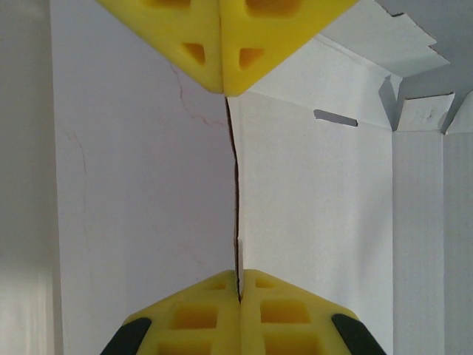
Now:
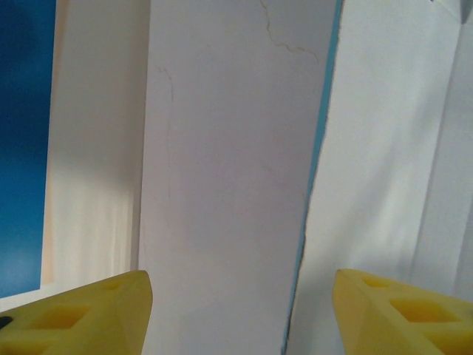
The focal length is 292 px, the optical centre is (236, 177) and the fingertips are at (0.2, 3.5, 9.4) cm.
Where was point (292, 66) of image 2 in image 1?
[211, 141]
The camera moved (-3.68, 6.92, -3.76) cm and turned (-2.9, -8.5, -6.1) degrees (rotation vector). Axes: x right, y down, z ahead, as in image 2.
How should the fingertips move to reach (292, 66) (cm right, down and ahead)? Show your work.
In image 1: (211, 141)
Lens distortion: small
With the camera's turn undone = (211, 141) rotated by (2.9, 8.5, 6.1) degrees = (259, 126)
Shift in y = 126 - 66 = 60 px
Pixels from centre = 126 - 177 = -51 px
Depth = (focal length · move down - pixels from centre · move ahead) / shift = (292 · 6.92 - (-51) · (-3.76)) / 60 = (2020.64 - 191.76) / 60 = 1828.88 / 60 = 30.5 cm
Right of the camera = (x - centre x) · depth / focal length = (292 - 236) · 30.5 / 292 = 5.8 cm
Down from the camera = (y - centre y) · depth / focal length = (66 - 177) · 30.5 / 292 = -11.6 cm
From the fingertips = (right, down, depth) - fingertips = (5.8, -11.6, 30.5) - (0.2, 3.5, 9.4) = (5.6, -15.1, 21.1) cm
Between the fingers? no
